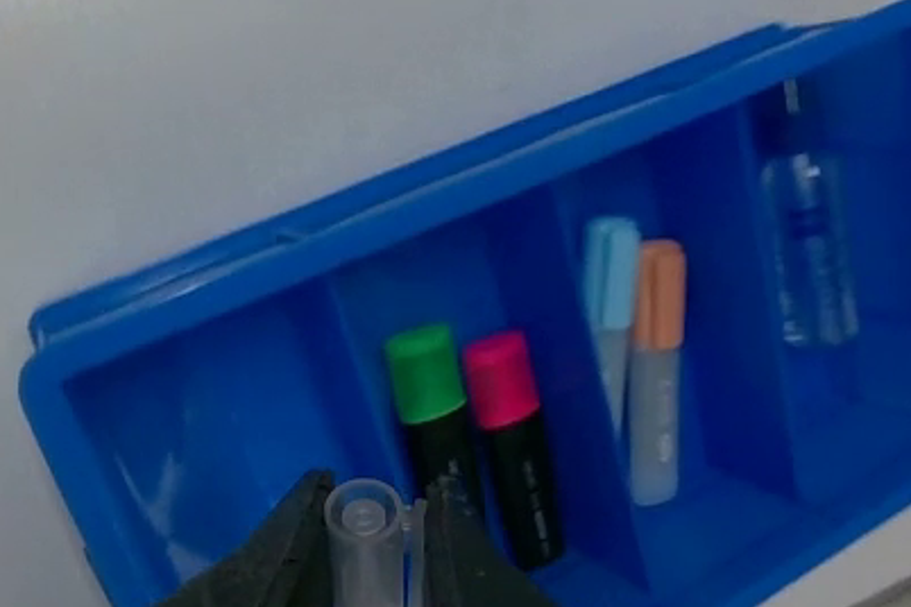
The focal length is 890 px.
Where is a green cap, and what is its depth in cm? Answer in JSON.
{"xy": [422, 361], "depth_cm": 33.2}
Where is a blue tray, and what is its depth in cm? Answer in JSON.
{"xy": [209, 374], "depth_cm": 31.8}
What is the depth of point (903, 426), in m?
0.404
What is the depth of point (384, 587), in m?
0.132
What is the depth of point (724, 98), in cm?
28.5
